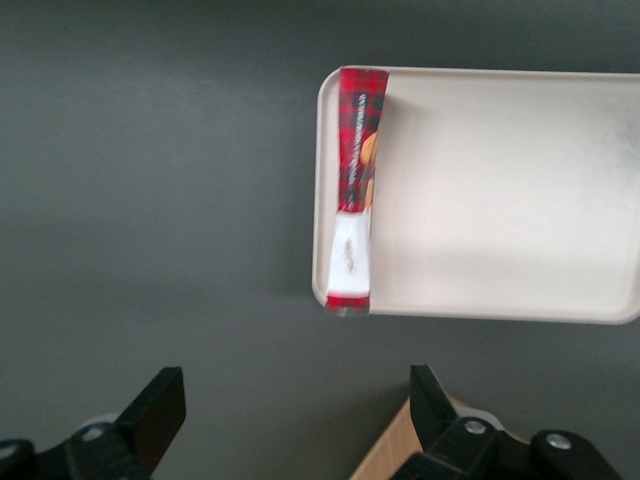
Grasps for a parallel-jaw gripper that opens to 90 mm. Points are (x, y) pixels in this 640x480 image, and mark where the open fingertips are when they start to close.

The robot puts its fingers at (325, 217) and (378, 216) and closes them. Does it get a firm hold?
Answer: Yes

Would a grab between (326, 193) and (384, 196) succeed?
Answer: Yes

